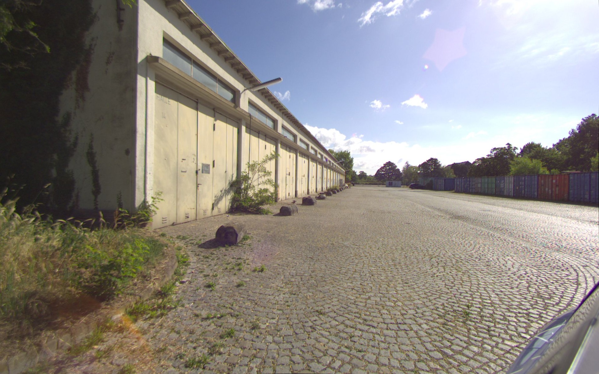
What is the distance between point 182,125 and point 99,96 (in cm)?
220

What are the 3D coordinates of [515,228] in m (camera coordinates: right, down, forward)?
(7.93, 1.56, 11.17)

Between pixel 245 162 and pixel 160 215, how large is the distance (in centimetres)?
621

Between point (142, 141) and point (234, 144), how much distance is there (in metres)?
5.61

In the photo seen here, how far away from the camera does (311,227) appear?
9.05m

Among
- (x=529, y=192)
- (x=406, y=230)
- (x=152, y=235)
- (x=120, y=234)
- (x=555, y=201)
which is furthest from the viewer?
(x=529, y=192)

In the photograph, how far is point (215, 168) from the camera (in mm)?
10850

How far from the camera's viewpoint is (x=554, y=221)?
511 inches

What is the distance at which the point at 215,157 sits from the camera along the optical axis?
10.8 metres

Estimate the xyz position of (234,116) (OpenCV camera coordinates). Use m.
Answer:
(-2.45, -2.59, 12.48)

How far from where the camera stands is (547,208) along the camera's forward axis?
20.4 m

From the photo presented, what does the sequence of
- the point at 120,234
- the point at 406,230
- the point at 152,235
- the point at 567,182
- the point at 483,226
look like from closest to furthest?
the point at 120,234 → the point at 152,235 → the point at 406,230 → the point at 483,226 → the point at 567,182

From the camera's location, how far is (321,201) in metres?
20.9

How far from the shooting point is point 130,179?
6.82 metres

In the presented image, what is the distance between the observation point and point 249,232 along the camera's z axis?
25.6 feet

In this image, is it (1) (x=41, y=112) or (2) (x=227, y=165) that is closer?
(1) (x=41, y=112)

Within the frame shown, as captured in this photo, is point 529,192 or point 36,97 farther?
point 529,192

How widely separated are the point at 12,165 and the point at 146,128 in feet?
10.7

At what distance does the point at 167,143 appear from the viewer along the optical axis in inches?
319

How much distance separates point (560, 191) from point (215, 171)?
3412 cm

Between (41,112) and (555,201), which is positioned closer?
(41,112)

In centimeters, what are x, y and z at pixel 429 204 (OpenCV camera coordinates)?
(992, 148, 2296)

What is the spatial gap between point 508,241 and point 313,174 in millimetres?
26404
